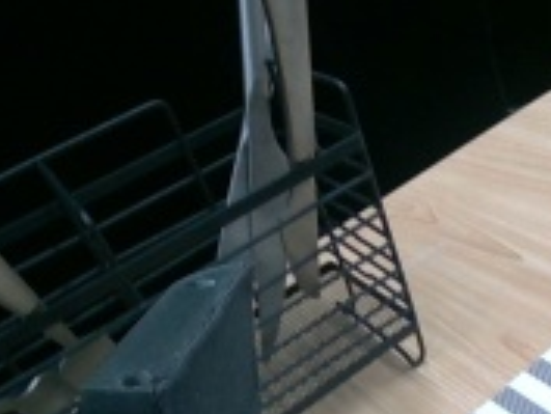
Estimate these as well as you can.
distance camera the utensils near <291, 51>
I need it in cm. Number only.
21.2

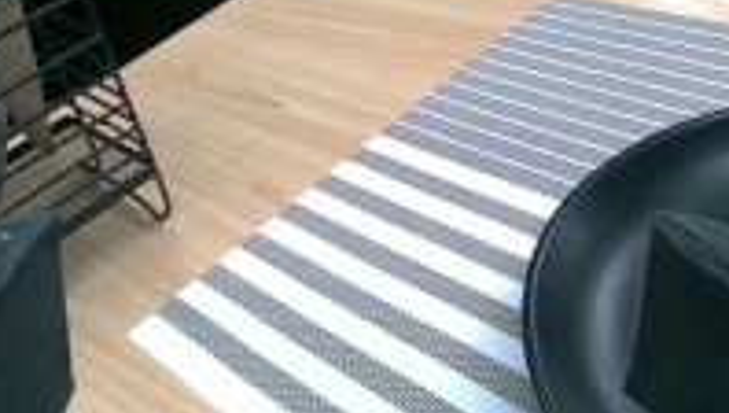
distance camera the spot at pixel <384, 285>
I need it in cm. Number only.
30.3

